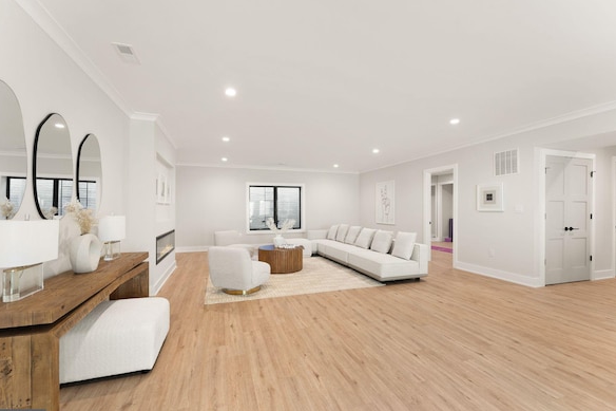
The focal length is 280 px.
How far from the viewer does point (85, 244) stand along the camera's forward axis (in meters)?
2.21

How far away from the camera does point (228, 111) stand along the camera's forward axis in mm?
3845

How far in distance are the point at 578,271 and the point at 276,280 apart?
212 inches

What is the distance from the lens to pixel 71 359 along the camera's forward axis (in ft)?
6.44

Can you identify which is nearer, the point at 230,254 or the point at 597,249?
the point at 230,254

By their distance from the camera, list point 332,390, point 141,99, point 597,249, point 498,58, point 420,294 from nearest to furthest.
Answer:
point 332,390 → point 498,58 → point 141,99 → point 420,294 → point 597,249

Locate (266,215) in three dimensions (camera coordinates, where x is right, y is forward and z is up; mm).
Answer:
(-1339, 8914, -310)

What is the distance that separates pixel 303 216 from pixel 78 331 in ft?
24.0

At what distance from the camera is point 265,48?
237 cm

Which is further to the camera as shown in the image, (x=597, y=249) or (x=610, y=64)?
(x=597, y=249)

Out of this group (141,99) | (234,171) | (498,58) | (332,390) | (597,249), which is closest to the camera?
(332,390)

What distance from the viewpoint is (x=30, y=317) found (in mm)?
1383

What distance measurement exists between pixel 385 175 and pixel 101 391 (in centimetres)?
777

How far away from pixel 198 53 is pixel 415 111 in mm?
2839

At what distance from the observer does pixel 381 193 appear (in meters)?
8.51

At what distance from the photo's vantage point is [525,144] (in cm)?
463

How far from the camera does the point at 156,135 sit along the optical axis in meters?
4.29

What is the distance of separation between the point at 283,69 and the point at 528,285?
502 centimetres

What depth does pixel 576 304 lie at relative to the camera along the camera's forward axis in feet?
12.1

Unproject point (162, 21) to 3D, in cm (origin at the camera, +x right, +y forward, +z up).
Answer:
(-105, 204, 133)

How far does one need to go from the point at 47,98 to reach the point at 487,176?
6.23 m

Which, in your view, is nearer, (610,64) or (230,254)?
(610,64)

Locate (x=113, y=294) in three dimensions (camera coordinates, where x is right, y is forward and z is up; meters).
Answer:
(-2.06, 2.95, -0.94)
